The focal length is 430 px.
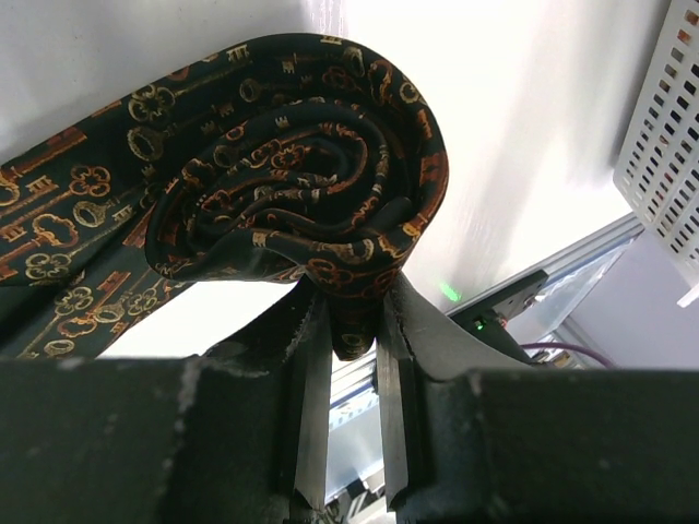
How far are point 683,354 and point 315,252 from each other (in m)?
0.595

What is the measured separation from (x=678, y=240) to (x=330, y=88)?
0.307 m

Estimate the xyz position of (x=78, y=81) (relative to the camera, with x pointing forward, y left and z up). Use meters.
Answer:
(0.110, 0.077, 0.054)

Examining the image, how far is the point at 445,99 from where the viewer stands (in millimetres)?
193

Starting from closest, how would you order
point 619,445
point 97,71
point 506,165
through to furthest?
point 619,445 → point 97,71 → point 506,165

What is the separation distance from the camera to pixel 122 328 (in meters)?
0.171

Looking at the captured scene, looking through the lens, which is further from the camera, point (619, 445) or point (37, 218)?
point (37, 218)

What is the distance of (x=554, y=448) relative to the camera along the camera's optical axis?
30mm

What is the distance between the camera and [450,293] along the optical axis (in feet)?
1.146

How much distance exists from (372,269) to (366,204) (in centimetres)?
2.4

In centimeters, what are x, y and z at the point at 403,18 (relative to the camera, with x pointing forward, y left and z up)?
(15.3, -1.6, 9.7)

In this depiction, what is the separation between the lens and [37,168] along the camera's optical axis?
121 millimetres

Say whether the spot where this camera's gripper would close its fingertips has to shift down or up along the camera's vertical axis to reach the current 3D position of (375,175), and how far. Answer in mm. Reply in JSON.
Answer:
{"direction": "up", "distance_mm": 49}

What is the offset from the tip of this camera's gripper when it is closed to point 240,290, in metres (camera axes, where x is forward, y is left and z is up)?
(0.077, 0.063, 0.010)

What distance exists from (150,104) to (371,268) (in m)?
0.086

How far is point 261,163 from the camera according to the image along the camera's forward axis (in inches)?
5.47

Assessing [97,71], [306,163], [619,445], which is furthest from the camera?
[306,163]

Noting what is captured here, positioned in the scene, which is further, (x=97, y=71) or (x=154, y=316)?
(x=154, y=316)

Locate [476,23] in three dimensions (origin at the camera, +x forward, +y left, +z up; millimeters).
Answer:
(172, -49, 107)

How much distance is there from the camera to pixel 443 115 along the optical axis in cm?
20.0

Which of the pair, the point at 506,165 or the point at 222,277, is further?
the point at 506,165

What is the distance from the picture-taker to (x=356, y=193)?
13.0 centimetres

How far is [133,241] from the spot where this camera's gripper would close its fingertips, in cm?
8.7

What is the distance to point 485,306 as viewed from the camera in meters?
0.396

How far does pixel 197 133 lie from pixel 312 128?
0.039m

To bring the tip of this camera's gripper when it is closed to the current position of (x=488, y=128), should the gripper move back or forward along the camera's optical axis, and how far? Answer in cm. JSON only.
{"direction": "forward", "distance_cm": 7.4}

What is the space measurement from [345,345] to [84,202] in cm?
9.7
